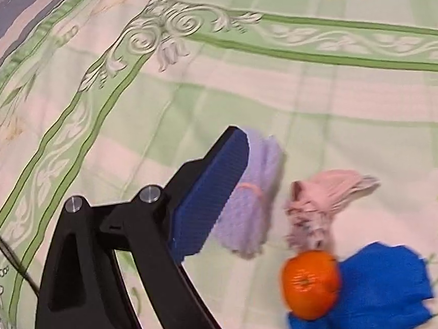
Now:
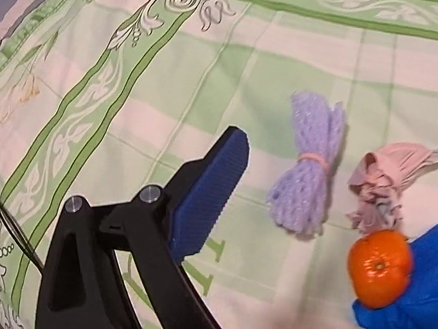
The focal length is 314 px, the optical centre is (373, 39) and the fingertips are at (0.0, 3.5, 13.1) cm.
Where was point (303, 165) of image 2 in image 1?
[239, 193]
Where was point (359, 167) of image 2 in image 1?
[289, 194]
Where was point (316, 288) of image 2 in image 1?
[257, 301]
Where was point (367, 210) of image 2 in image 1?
[298, 232]
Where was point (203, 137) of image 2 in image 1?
[162, 169]
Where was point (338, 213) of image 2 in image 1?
[277, 236]
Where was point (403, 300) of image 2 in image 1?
[332, 313]
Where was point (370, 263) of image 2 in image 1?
[296, 279]
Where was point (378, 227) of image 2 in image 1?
[306, 248]
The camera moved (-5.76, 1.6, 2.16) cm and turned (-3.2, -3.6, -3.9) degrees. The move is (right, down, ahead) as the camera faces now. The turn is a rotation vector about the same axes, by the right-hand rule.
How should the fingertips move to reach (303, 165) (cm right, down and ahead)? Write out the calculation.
In image 1: (239, 193)
Lens distortion: too large to triangulate
Estimated depth: about 23.3 cm
Right of the camera: about -5.6 cm
Down from the camera: about 10.0 cm
From the fingertips = (right, down, depth) - fingertips = (-5.6, 10.0, 23.3) - (0.0, 3.5, 13.1) = (-5.6, 6.5, 10.2) cm
If I closed now, would that point be between the fingertips? no
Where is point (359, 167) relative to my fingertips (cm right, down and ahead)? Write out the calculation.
In image 1: (289, 194)
Lens distortion: too large to triangulate
Estimated depth: about 24.6 cm
Right of the camera: about -1.1 cm
Down from the camera: about 10.6 cm
From the fingertips = (right, down, depth) - fingertips = (-1.1, 10.6, 24.6) - (0.0, 3.5, 13.1) = (-1.1, 7.1, 11.5) cm
If I closed now, would that point be between the fingertips? no
